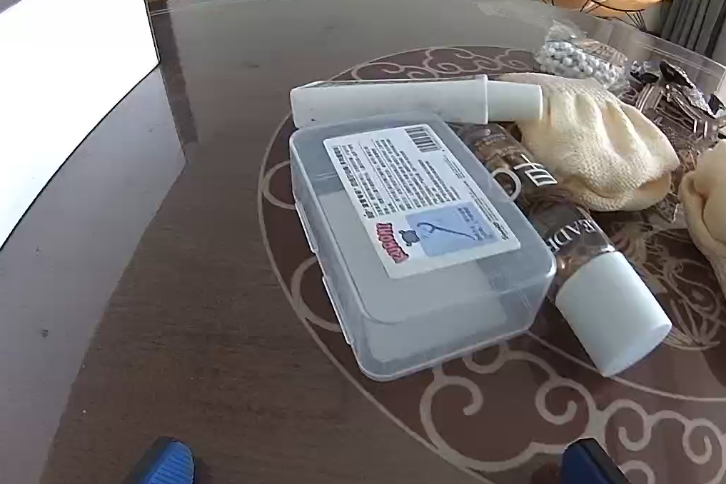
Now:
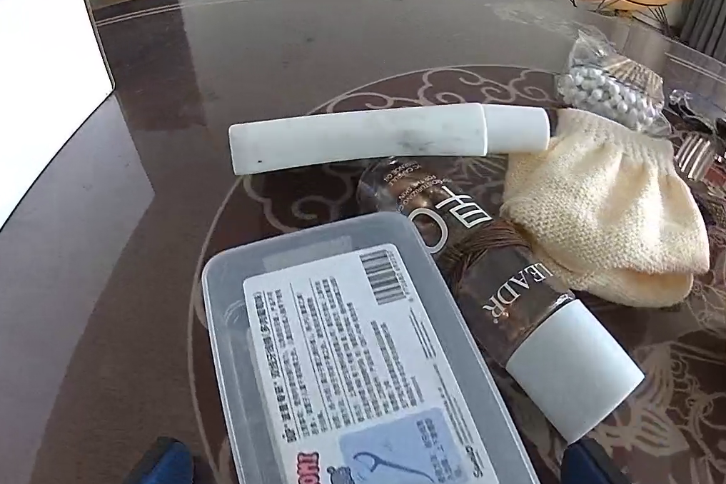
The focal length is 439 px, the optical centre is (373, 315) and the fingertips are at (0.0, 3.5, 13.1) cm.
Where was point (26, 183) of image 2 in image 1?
[58, 162]
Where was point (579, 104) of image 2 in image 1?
[553, 70]
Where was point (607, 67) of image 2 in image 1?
[577, 43]
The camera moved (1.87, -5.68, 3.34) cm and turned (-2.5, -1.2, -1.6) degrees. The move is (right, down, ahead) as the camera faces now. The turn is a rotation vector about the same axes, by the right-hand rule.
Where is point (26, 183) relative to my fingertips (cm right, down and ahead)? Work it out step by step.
Match in image 1: (58, 162)
Lens distortion: too large to triangulate
Depth ≈ 16.4 cm
Right of the camera ≈ -17.7 cm
Down from the camera ≈ -6.7 cm
Offset = (right, down, depth) - fingertips = (-17.7, -6.7, 16.4) - (0.0, 3.5, 13.1) = (-17.7, -10.2, 3.3) cm
Between the fingers? no
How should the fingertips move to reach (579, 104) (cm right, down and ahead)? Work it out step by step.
Match in image 1: (553, 70)
Lens distortion: too large to triangulate
Depth ≈ 20.1 cm
Right of the camera ≈ 11.2 cm
Down from the camera ≈ -11.6 cm
Offset = (right, down, depth) - fingertips = (11.2, -11.6, 20.1) - (0.0, 3.5, 13.1) = (11.2, -15.1, 7.0) cm
Between the fingers? no
